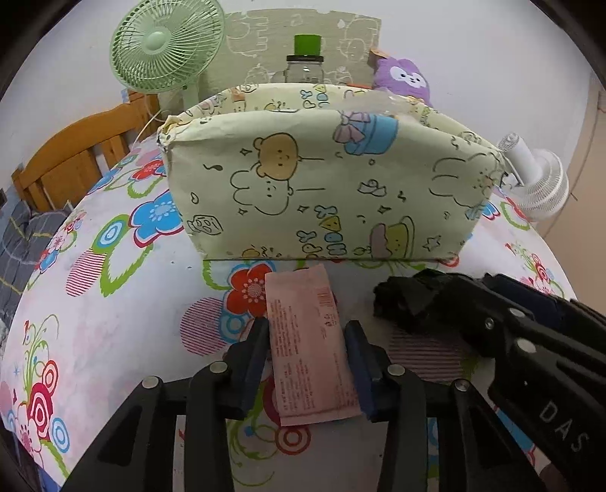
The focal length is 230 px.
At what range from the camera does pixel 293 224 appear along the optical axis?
0.419 ft

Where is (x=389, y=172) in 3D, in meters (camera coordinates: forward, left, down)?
(0.104, -0.042, -0.046)

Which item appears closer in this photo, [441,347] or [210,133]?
[210,133]

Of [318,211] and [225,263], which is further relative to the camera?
[225,263]

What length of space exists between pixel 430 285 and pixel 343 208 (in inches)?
2.53

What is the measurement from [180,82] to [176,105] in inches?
8.79

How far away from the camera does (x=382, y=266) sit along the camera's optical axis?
0.519 ft

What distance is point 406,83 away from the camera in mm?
352

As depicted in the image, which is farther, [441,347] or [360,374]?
[441,347]

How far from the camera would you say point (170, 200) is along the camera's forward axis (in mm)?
212

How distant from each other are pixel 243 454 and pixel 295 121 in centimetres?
15.3

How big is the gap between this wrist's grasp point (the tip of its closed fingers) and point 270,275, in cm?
3.8

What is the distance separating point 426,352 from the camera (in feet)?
0.388

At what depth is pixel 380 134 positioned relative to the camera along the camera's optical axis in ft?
0.289

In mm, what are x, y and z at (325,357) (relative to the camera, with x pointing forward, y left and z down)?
(109, -10, 46)

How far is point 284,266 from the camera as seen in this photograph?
6.15 inches

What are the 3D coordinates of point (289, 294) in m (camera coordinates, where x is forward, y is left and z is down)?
(0.133, 0.009, 0.017)

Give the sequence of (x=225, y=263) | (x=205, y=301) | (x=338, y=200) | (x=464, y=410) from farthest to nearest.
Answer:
(x=225, y=263) → (x=205, y=301) → (x=338, y=200) → (x=464, y=410)

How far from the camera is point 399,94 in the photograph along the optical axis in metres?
0.365

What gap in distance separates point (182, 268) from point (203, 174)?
3.32 inches

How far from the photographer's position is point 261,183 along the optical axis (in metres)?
0.106

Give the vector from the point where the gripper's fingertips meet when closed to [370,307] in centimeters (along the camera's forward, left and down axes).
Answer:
(0.8, -4.0, -0.8)

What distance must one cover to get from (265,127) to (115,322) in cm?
15.8

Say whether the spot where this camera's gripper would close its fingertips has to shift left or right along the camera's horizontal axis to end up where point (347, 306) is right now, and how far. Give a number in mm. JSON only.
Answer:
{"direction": "right", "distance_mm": 26}

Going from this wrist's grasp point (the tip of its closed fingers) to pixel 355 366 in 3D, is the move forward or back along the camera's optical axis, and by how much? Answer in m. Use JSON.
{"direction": "back", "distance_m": 0.038}

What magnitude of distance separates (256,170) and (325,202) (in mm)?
39

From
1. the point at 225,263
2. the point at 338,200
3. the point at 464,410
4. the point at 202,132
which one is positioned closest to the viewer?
the point at 464,410
